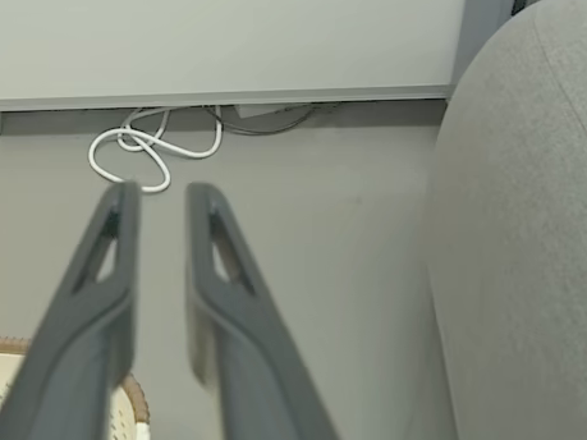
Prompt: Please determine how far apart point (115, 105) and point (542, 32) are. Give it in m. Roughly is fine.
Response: 0.57 metres.

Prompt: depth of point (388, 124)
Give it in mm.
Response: 906 millimetres.

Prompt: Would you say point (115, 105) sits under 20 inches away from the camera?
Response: No.

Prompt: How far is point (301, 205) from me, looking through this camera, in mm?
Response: 792 millimetres.

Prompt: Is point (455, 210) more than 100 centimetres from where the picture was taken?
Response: No.

